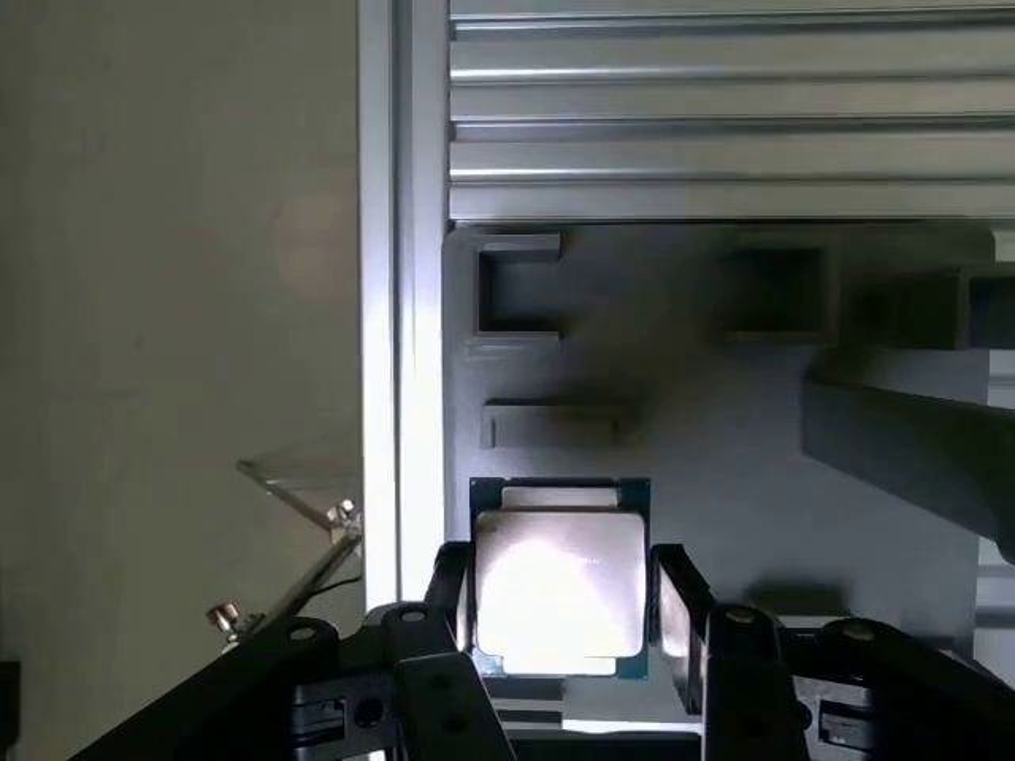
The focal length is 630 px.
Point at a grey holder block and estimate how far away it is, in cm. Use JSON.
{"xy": [513, 427], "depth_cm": 24.2}
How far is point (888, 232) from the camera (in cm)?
24.0
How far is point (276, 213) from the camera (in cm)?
105.0
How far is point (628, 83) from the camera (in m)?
0.245
